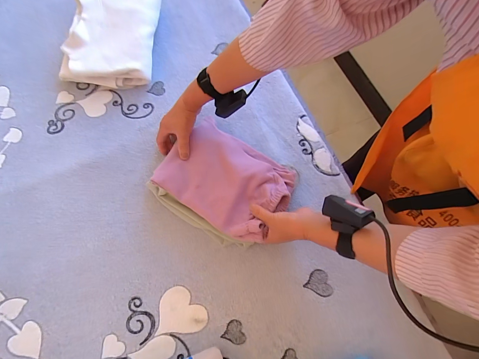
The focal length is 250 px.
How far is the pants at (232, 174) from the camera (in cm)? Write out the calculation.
Opposite edges: (174, 145), (283, 211)
Real span: about 27.1 cm
Apparent span = sqrt((283 - 174)^2 + (211 - 145)^2) = 127 px
Depth = focal length * real span / apparent span = 250 * 27.1 / 127 = 53.3 cm
